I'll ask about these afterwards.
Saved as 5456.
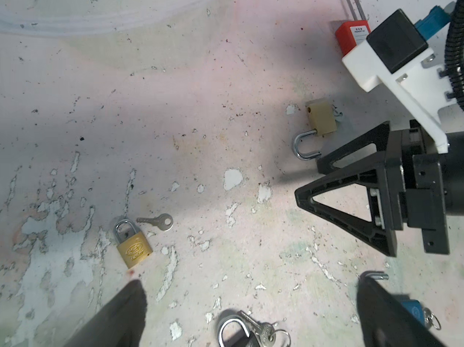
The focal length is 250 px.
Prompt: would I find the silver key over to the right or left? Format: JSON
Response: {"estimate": "left"}

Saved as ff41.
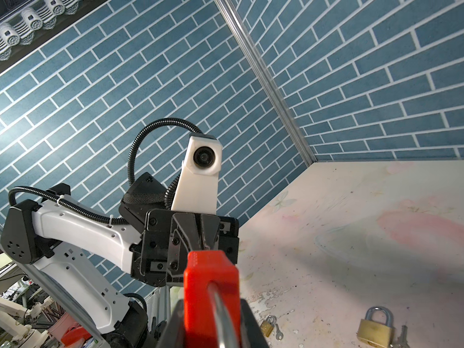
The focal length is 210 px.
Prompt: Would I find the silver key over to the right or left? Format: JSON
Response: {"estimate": "right"}

